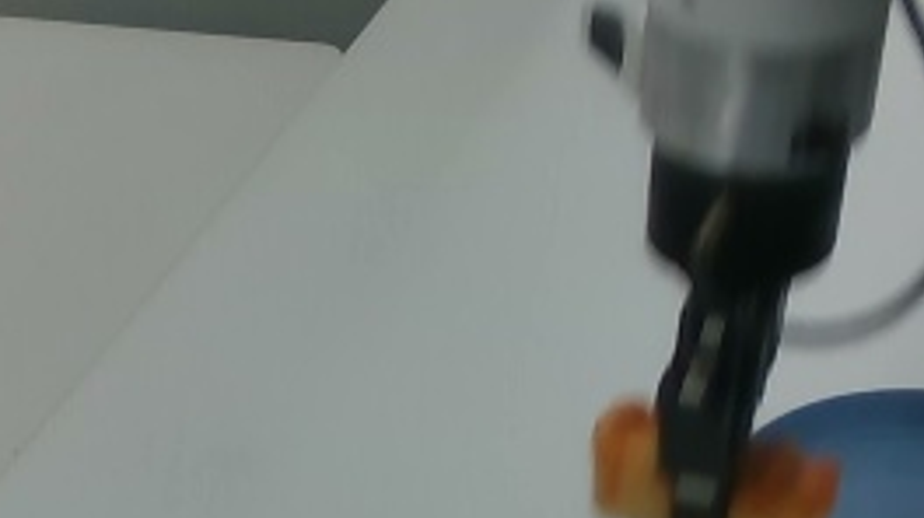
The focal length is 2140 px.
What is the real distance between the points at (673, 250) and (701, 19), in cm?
10.0
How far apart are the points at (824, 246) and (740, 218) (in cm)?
4.2
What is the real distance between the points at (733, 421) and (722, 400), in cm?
4.7
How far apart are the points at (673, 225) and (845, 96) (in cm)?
8.3
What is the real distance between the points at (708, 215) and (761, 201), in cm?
2.1
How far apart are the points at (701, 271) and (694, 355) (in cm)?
3.3
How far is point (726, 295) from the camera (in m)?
0.825
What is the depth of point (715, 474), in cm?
85.9
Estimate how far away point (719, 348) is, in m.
0.838
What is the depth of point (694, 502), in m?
0.895
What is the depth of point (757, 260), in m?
0.815
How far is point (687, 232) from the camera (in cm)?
81.9
